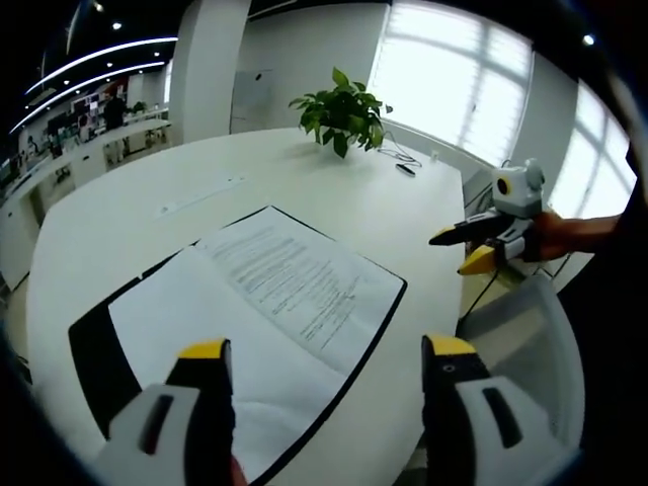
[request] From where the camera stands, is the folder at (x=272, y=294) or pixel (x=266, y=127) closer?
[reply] folder at (x=272, y=294)
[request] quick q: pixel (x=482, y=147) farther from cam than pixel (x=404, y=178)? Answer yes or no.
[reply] yes
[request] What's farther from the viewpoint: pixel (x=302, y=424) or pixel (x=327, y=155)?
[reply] pixel (x=327, y=155)
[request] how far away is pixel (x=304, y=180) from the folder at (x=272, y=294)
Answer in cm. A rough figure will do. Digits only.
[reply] 41
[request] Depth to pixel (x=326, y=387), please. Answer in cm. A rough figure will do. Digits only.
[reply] 19
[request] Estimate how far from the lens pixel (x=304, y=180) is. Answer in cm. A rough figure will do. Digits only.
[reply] 59
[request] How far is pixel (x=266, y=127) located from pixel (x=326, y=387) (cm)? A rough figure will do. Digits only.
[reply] 335
